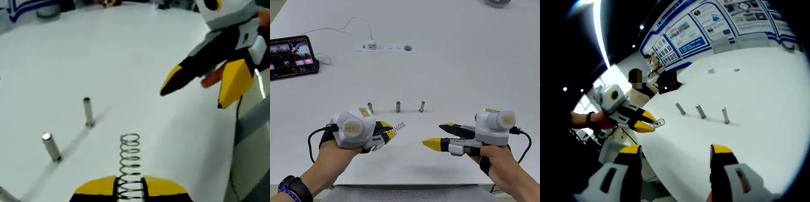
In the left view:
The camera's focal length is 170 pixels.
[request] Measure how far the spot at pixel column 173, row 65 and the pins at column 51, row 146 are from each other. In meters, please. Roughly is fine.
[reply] The distance is about 0.40 meters.
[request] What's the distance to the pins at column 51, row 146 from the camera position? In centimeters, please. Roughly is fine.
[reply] About 21 centimeters from the camera.
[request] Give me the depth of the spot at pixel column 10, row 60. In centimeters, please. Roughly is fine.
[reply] The depth is 48 centimeters.
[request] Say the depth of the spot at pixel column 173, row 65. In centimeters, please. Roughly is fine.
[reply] I'd say 49 centimeters.
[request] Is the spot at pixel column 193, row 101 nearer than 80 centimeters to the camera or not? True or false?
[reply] true
